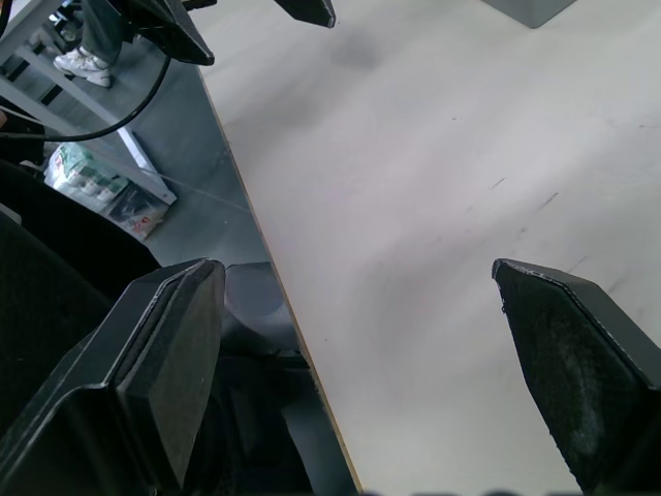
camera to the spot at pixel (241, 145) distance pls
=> 11 in
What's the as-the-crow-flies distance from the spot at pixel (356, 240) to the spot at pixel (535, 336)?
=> 5 in
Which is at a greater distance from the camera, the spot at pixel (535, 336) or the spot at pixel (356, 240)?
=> The spot at pixel (356, 240)
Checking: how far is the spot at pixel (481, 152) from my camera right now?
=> 7 in
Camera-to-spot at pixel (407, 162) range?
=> 8 in
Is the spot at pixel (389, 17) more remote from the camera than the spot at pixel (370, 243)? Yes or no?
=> Yes
